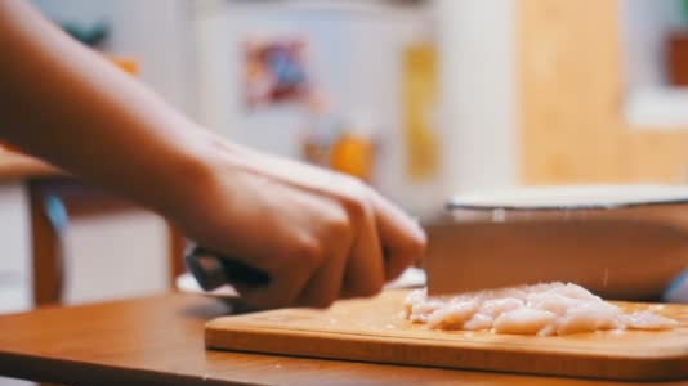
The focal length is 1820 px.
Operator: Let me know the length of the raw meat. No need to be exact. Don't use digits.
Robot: Nineteen centimetres.
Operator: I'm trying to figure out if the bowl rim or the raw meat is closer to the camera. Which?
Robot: The raw meat.
